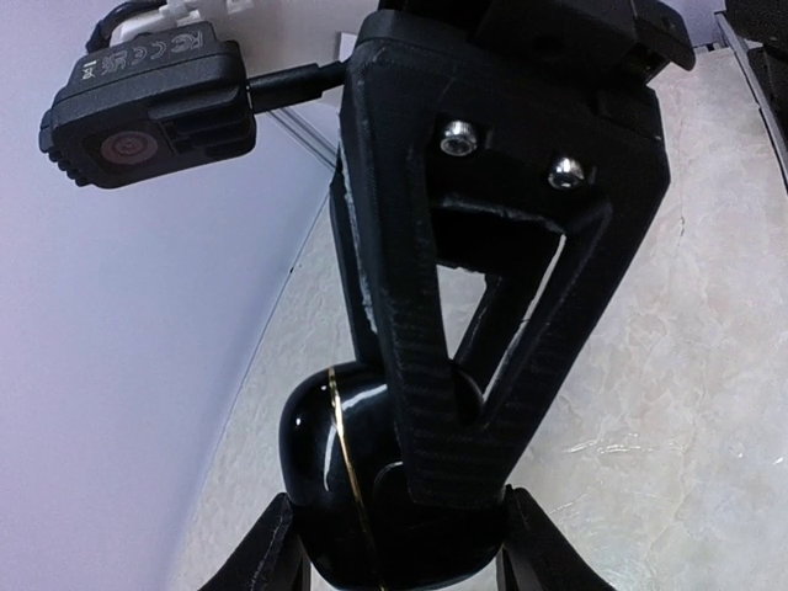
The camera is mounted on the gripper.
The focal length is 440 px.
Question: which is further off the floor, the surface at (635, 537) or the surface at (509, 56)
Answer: The surface at (509, 56)

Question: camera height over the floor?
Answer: 29.3 cm

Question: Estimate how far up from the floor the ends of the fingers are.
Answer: 21.2 cm

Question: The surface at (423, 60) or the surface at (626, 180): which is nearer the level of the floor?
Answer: The surface at (626, 180)

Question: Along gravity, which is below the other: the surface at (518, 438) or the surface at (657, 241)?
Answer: The surface at (657, 241)

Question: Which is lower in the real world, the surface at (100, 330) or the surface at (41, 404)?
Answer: The surface at (100, 330)

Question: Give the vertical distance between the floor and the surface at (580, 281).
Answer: 22.9 cm

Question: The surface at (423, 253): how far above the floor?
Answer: 25.3 cm

